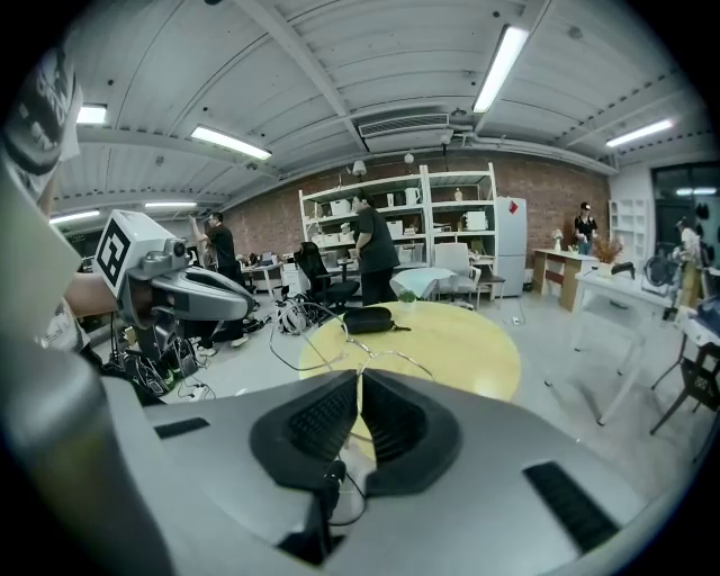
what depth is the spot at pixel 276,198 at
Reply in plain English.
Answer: About 3.4 m from the camera.
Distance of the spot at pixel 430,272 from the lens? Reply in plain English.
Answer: 1.5 m from the camera.
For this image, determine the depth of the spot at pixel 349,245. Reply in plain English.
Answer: Close to 3.0 m.
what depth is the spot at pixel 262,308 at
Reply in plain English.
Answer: It's 3.0 m away.
